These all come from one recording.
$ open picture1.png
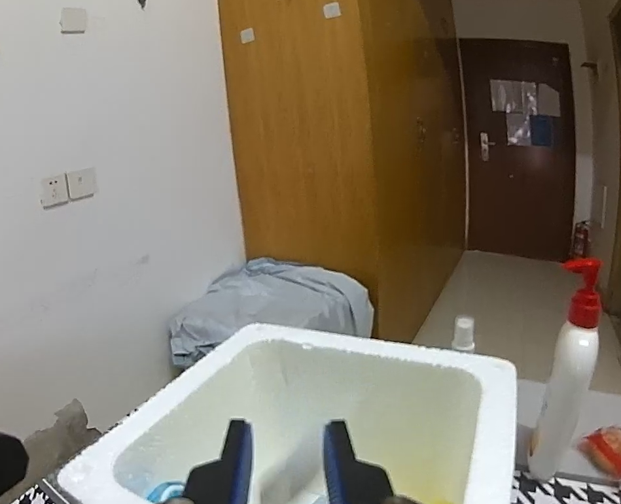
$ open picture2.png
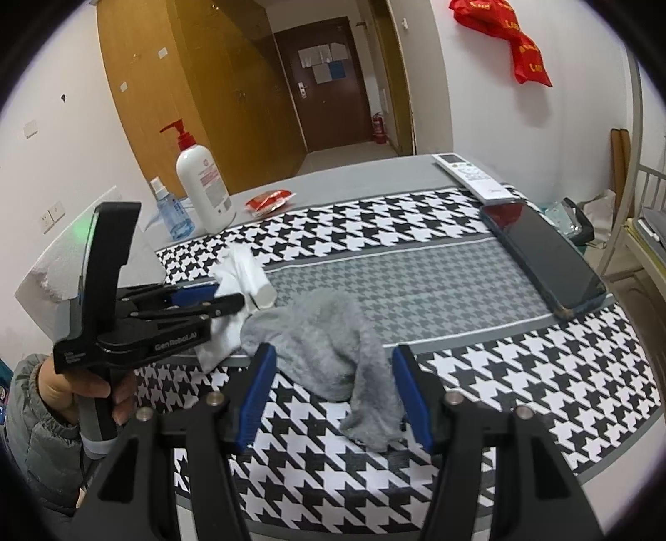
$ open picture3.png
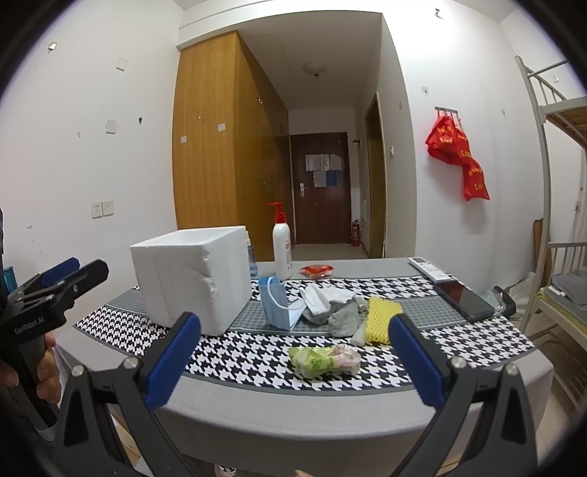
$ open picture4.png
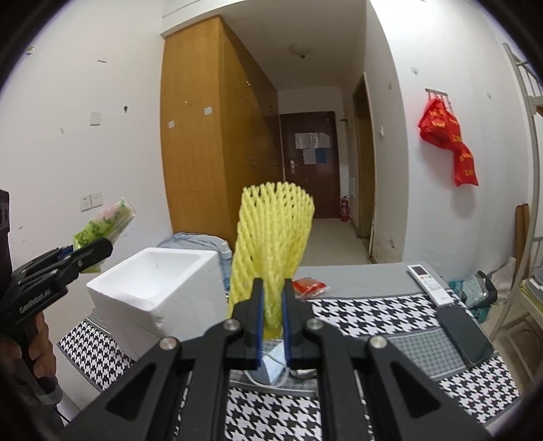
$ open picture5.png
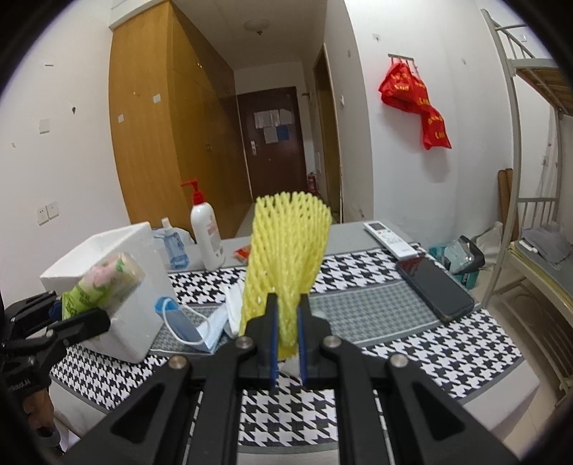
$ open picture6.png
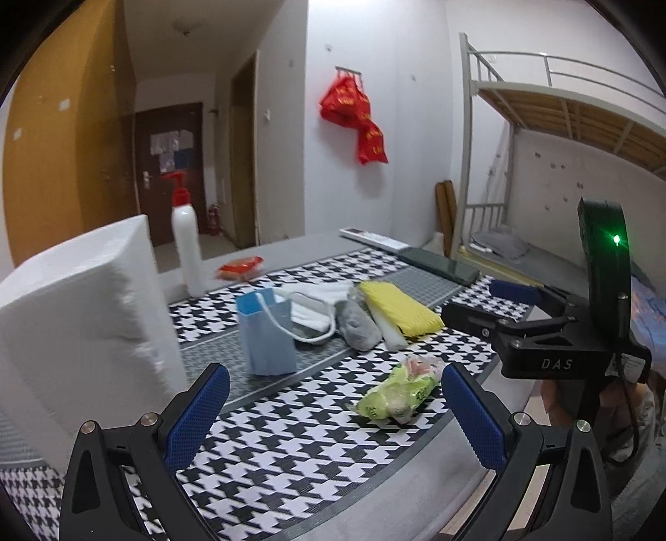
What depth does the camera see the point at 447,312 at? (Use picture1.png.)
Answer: Judging by eye, the point at 447,312 is 2.37 metres from the camera.
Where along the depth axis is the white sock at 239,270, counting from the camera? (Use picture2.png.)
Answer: The camera is separated from the white sock at 239,270 by 0.22 metres.
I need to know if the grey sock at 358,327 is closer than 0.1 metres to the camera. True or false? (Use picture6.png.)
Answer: false
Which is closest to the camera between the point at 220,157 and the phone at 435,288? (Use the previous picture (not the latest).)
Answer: Of the two, the point at 220,157 and the phone at 435,288, the one nearest the camera is the phone at 435,288.
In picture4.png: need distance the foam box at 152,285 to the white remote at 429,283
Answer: Measured point to point, the foam box at 152,285 and the white remote at 429,283 are 0.62 metres apart.
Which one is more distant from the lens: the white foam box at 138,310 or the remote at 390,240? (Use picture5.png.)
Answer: Seen from the camera, of the white foam box at 138,310 and the remote at 390,240 the further one is the remote.
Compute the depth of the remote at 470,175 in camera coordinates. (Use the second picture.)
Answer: The distance from the camera to the remote at 470,175 is 0.30 metres.
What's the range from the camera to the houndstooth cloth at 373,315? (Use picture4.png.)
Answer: The estimated depth of the houndstooth cloth at 373,315 from the camera is 0.36 metres.
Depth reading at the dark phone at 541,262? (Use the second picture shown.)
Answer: The distance between the lens and the dark phone at 541,262 is 0.17 metres.
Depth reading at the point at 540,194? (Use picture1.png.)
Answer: The point at 540,194 is at a depth of 3.21 metres.
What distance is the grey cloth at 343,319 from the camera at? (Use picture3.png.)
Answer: Seen from the camera, the grey cloth at 343,319 lies at a depth of 0.34 metres.
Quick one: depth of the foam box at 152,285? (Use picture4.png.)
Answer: The distance from the camera to the foam box at 152,285 is 0.37 metres.
